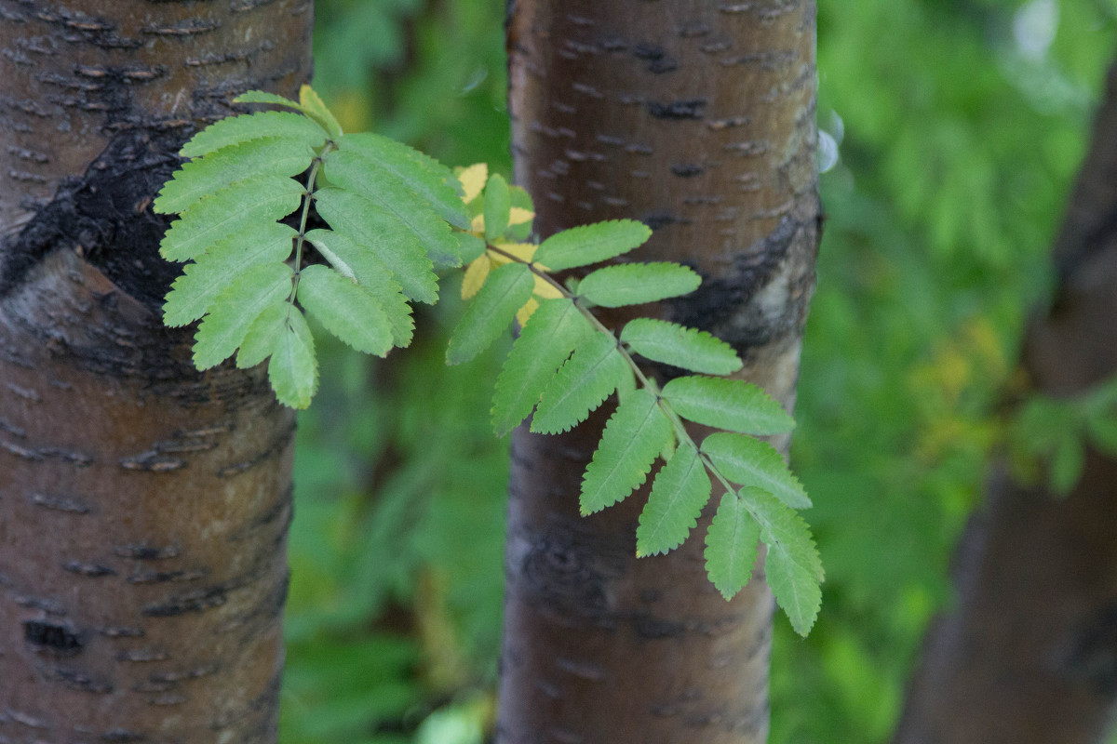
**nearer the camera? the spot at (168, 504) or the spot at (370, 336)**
The spot at (370, 336)

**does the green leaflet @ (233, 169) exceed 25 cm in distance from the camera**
Yes

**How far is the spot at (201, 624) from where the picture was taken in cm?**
About 42.0 cm

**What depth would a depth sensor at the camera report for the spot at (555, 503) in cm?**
About 45.8 cm

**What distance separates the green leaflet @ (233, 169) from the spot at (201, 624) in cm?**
About 14.4 cm

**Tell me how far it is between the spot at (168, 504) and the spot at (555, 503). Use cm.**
About 12.6 cm

